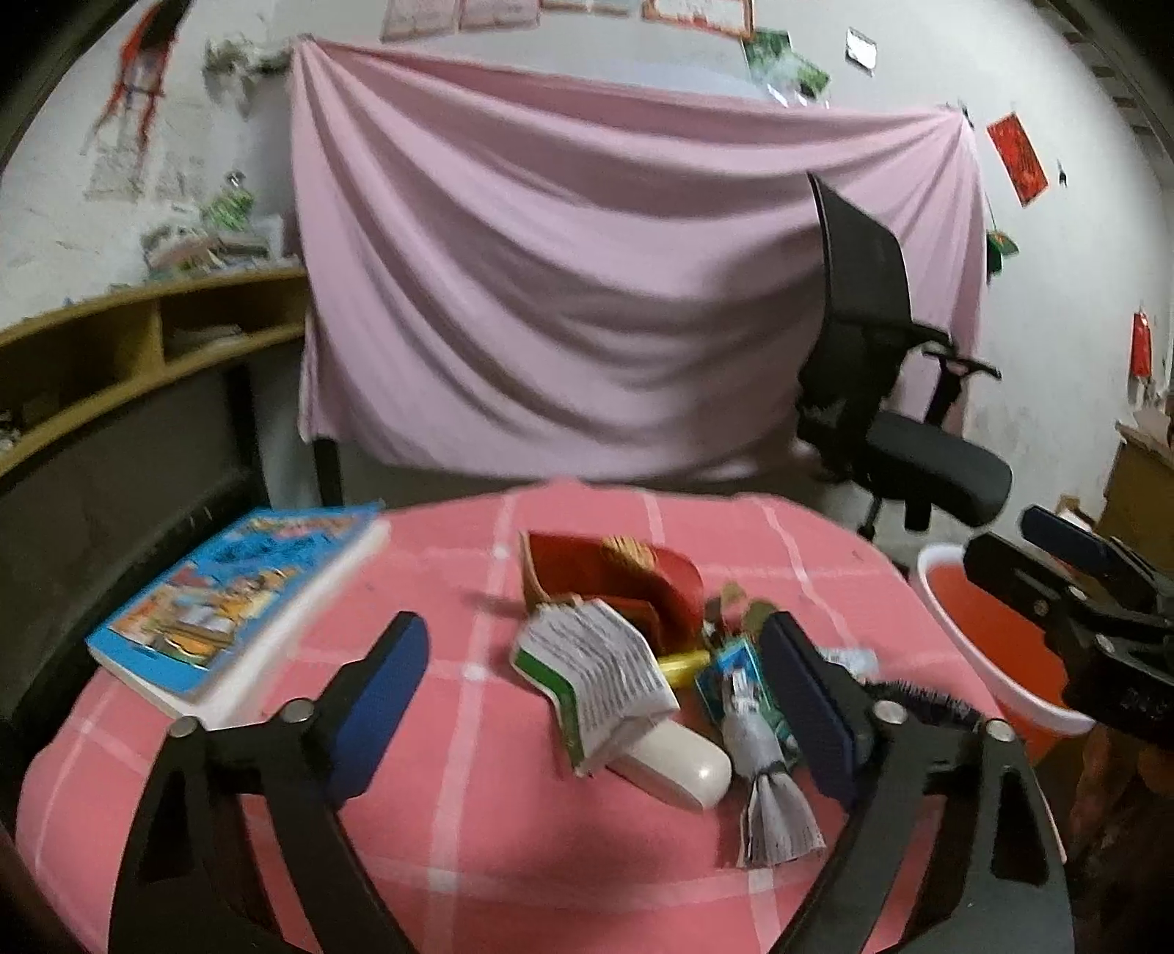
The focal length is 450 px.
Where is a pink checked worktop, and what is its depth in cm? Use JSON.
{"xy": [514, 830], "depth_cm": 12.1}
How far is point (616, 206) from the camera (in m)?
0.825
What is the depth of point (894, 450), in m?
0.606
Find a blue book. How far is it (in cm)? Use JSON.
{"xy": [235, 595], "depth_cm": 18.4}
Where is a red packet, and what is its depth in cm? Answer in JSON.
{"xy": [617, 573], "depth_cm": 18.7}
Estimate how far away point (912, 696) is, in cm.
14.6
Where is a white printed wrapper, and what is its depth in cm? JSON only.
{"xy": [599, 672], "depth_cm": 15.9}
